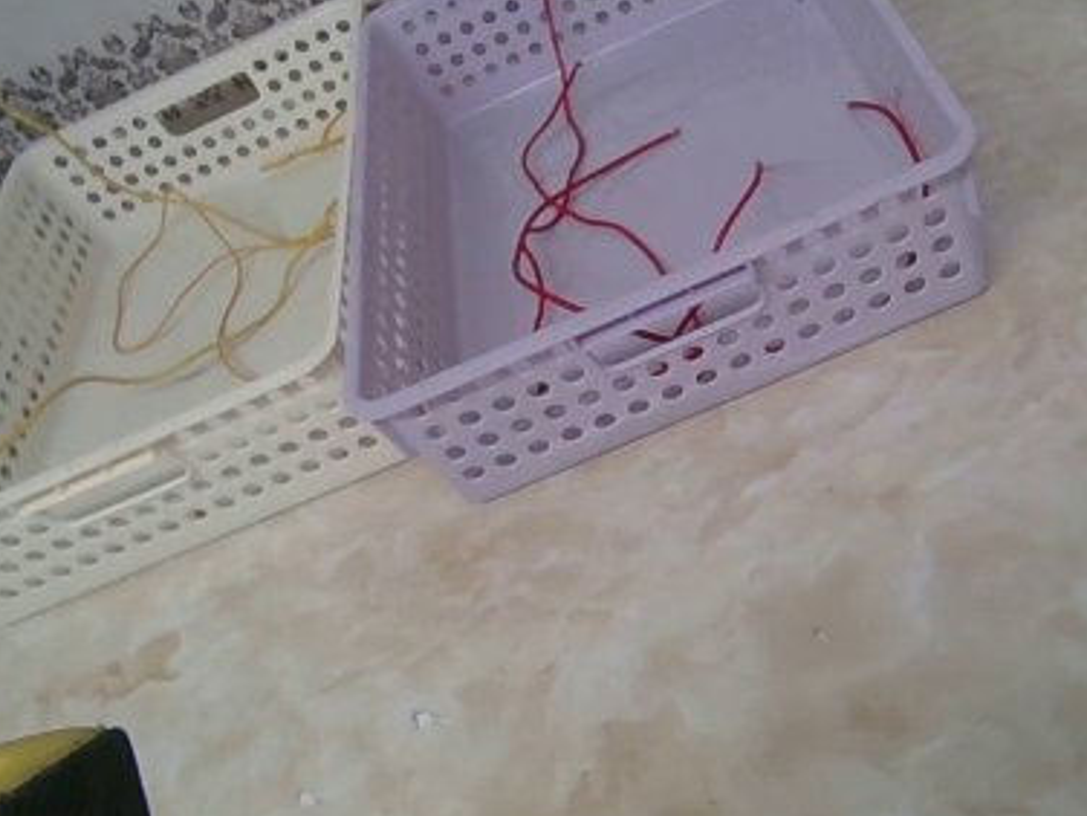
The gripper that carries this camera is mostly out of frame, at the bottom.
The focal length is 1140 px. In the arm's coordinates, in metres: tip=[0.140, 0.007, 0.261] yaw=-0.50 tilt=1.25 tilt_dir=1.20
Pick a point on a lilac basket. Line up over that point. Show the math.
Lilac basket: pixel (724, 357)
Where the gripper would land: below the picture
Error right in the picture ~ -0.070 m
Error up in the picture ~ 0.272 m
Picture right, in the arm's axes = (cos(yaw), sin(yaw)) = (cos(-0.50), sin(-0.50)) = (0.878, -0.479)
Picture up, in the arm's axes = (-sin(yaw), cos(yaw)) = (0.479, 0.878)
Move = error right * picture right + error up * picture up = -0.070 * (0.878, -0.479) + 0.272 * (0.479, 0.878) = (0.069, 0.272) m
Target = tip + move = (0.140, 0.007) + (0.069, 0.272) = (0.209, 0.279) m
Length of the move = sqrt(0.069**2 + 0.272**2) = 0.281 m
Lined up to begin with (within 0.02 m)? 0.281 >= 0.02, so no
